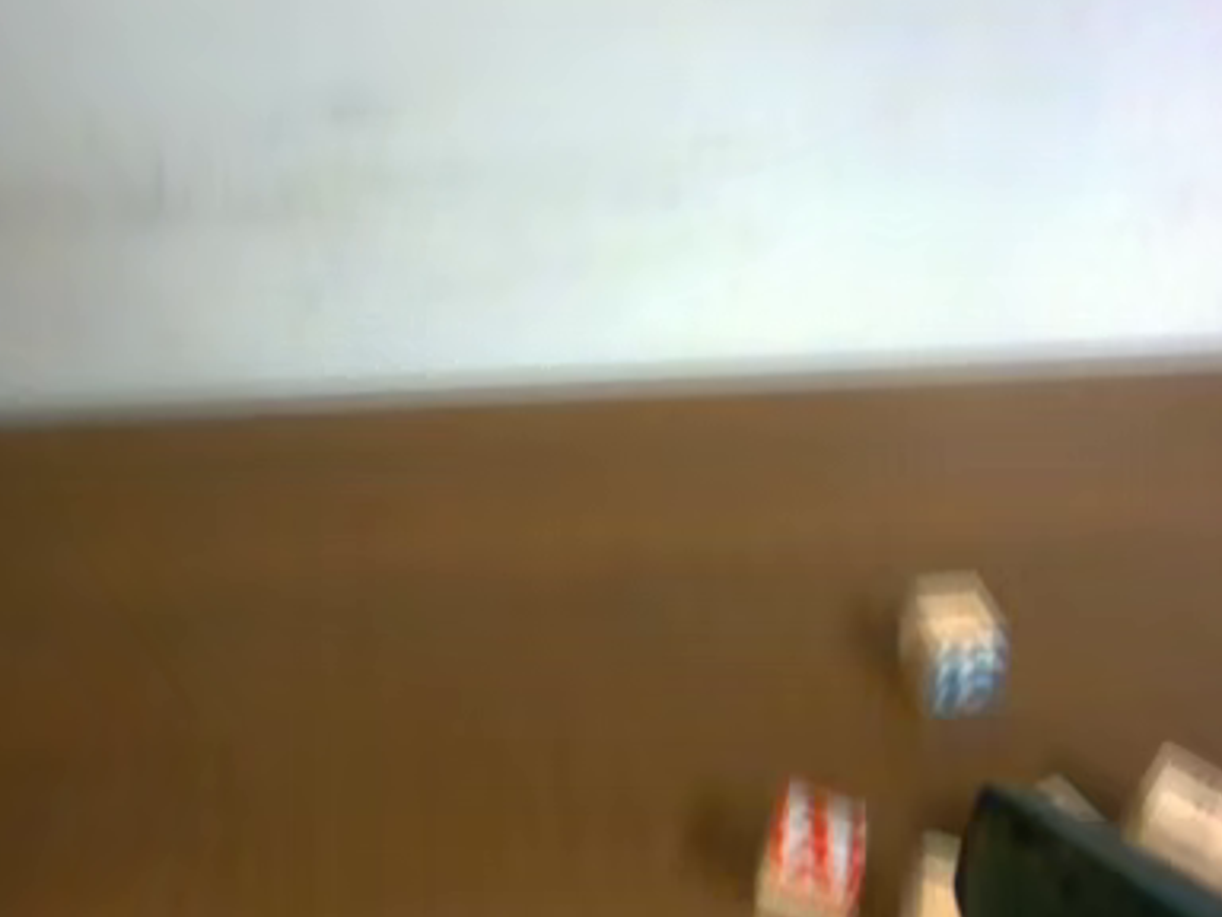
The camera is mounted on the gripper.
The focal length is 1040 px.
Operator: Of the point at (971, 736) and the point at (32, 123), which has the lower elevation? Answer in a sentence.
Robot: The point at (971, 736) is lower.
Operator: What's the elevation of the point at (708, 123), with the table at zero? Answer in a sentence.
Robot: Its height is 6.1 inches.
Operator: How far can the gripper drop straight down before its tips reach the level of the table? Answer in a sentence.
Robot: The tips are 11.2 inches up.
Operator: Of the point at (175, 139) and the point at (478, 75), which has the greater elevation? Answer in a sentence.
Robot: The point at (478, 75) is higher.
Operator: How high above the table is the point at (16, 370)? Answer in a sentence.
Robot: Its height is 0.9 inches.
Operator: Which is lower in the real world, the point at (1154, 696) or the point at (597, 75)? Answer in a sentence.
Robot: The point at (1154, 696) is lower.
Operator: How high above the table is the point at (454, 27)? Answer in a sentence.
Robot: Its height is 8.2 inches.
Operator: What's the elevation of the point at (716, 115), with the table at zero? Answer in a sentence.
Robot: Its height is 6.3 inches.
